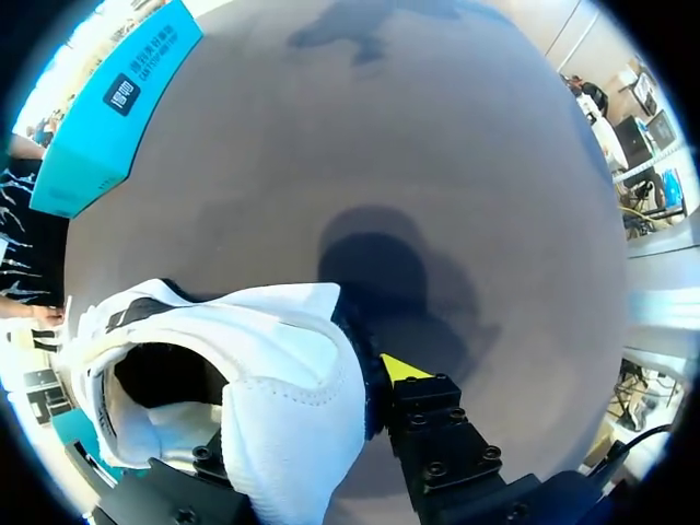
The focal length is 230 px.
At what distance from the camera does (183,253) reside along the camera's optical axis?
0.160 metres

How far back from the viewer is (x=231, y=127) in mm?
166

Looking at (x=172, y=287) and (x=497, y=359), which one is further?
(x=172, y=287)

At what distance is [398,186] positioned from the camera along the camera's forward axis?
0.150 meters

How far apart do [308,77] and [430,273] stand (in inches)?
8.25

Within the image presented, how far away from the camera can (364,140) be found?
0.154 meters

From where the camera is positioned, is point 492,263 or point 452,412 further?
point 492,263

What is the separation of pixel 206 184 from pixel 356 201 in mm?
131

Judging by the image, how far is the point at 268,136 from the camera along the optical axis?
0.161m

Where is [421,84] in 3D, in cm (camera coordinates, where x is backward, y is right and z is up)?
(-15.6, 6.8, 16.9)

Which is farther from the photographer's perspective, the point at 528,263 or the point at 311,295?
the point at 528,263

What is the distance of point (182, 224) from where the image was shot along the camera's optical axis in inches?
6.37

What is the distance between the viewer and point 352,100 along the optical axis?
0.519 feet

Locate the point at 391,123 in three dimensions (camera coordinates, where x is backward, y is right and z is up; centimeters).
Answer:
(-15.4, 3.4, 11.4)

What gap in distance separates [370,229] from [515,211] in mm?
118

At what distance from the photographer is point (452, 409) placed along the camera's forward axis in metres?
0.067

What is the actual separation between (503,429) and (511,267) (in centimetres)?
14.1

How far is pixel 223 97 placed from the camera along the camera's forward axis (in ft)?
0.562

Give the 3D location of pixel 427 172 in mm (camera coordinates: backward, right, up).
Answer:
(-149, 57, 69)

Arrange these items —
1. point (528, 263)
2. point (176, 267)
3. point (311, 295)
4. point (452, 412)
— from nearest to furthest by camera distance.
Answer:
1. point (452, 412)
2. point (311, 295)
3. point (528, 263)
4. point (176, 267)

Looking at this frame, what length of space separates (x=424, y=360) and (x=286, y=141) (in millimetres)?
192

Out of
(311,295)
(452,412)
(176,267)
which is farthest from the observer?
(176,267)

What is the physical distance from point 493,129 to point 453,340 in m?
0.182
